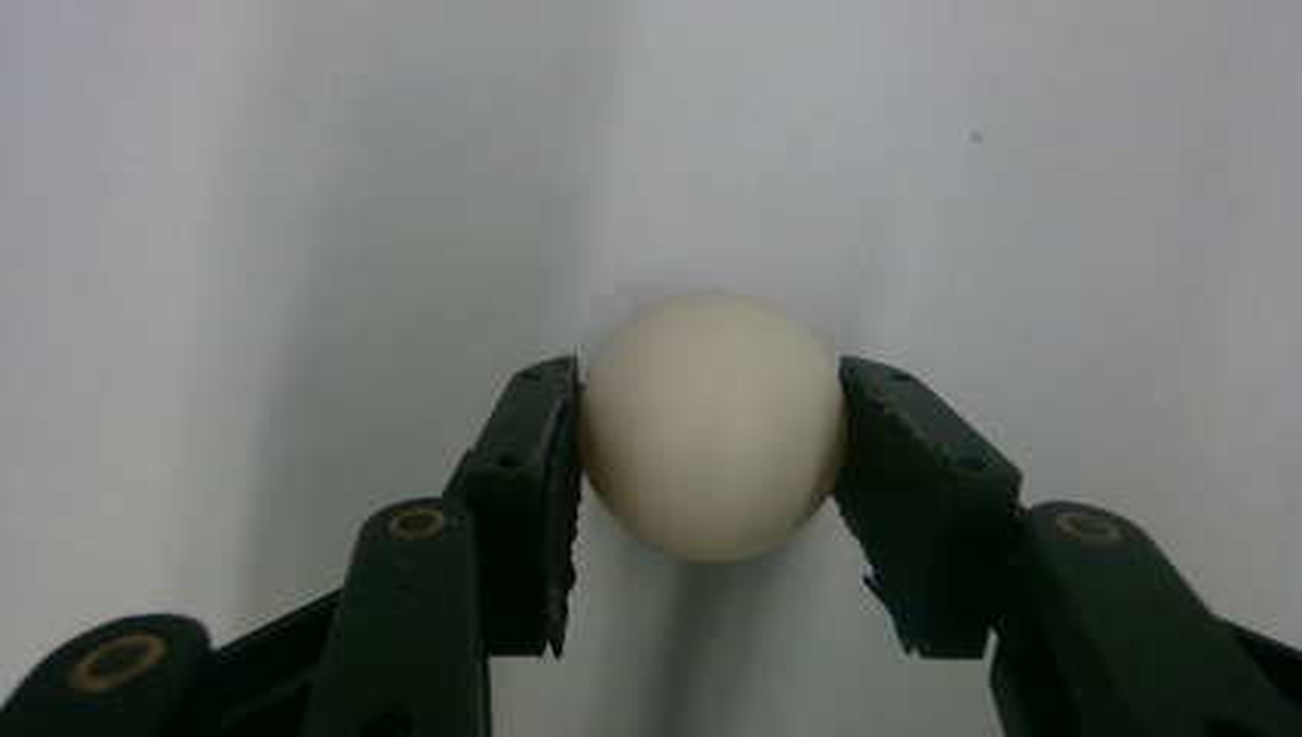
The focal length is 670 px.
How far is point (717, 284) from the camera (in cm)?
12.5
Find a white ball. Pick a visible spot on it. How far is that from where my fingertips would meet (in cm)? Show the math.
Where the fingertips would meet: at (707, 413), depth ≈ 11.4 cm
White ball: at (710, 406), depth ≈ 7.8 cm
Forward = object depth − fingertip depth = 7.8 − 11.4 = -3.6 cm
Right of the fingertips ≈ -0.3 cm
Down from the fingertips ≈ -0.3 cm
Straight-line distance = √(forward² + right² + down²) = √((-3.6)² + (-0.3)² + (-0.3)²) = 3.6 cm
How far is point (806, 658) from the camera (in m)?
0.13
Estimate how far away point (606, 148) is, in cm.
12.5
